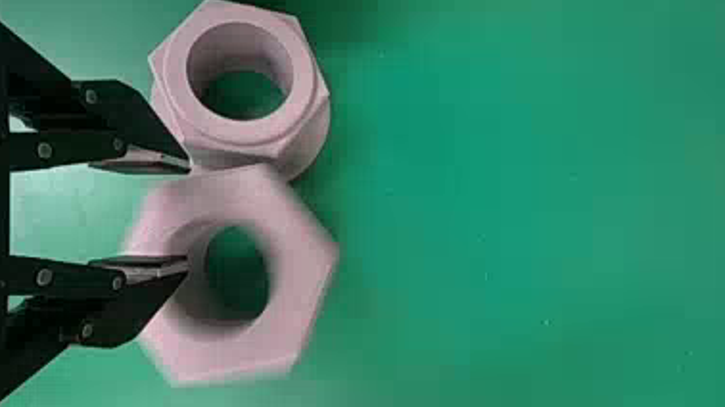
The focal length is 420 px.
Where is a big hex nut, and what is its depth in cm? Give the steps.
Pixel: (234, 37)
Opposite edges: (156, 79), (328, 95)
Size in the image = sqrt((328 - 156)^2 + (95 - 79)^2) = 173 px
Physical size: about 8.2 cm
Depth = focal length * physical size / size in the image = 420 * 8.2 / 173 = 19.9 cm
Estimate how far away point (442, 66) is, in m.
0.285
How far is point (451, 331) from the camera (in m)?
0.275
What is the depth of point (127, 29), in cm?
24.5
